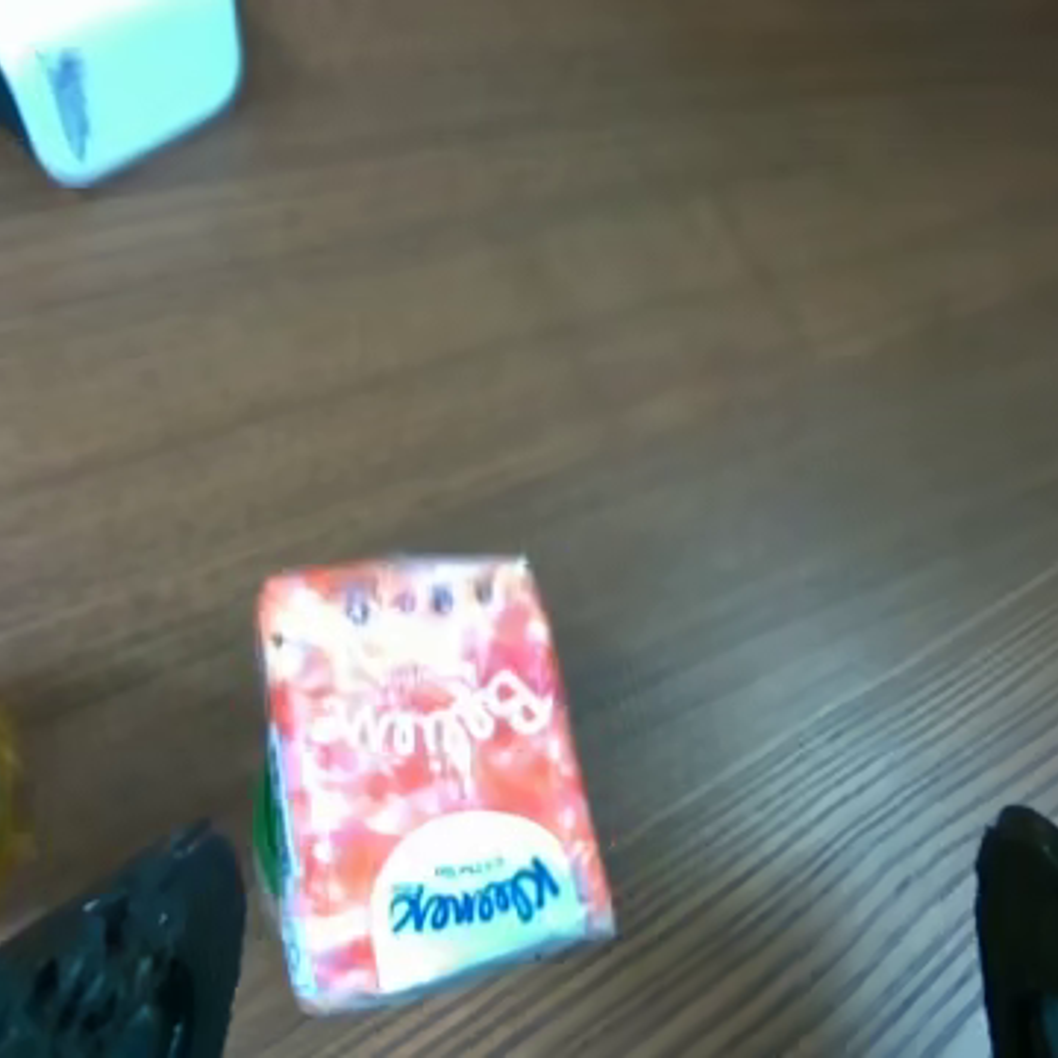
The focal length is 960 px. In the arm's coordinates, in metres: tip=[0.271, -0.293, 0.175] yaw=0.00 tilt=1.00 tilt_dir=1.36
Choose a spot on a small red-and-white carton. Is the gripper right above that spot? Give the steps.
Small red-and-white carton: at (430, 792)
Where the gripper would land: (461, 947)
Gap right in the picture ≈ -0.008 m
Gap up in the picture ≈ 0.025 m
Picture right, in the arm's axes = (cos(yaw), sin(yaw)) = (cos(0.00), sin(0.00)) = (1.000, 0.000)
Picture up, in the arm's axes = (-sin(yaw), cos(yaw)) = (0.000, 1.000)
Move = gap right × picture right + gap up × picture up = -0.008 × (1.000, 0.000) + 0.025 × (0.000, 1.000) = (-0.008, 0.025) m
Goal = tip + move = (0.271, -0.293) + (-0.008, 0.025) = (0.263, -0.268) m
Distance to move = √((-0.008)² + 0.025²) = 0.026 m
Lined up (within 0.02 m)? 0.026 ≥ 0.02, so no
